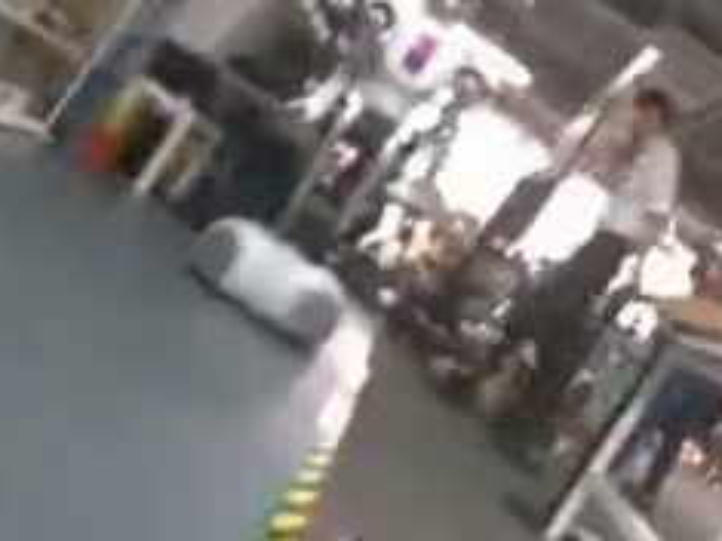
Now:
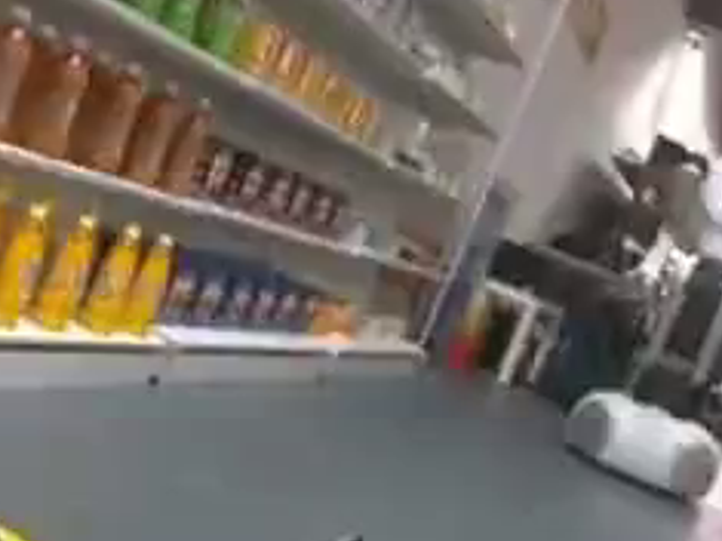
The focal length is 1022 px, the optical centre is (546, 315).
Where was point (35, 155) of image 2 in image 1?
out of view
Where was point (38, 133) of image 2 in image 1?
out of view
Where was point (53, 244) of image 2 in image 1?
out of view
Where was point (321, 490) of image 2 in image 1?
out of view
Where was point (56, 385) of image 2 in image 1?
out of view
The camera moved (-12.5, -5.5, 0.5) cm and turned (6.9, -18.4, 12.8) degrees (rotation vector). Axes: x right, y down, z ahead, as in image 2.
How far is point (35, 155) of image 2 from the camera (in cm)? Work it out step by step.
In image 1: out of view, so can't triangulate
Estimated depth ≈ 170.0 cm
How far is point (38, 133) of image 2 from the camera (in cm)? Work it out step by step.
In image 1: out of view, so can't triangulate
Estimated depth ≈ 171.4 cm
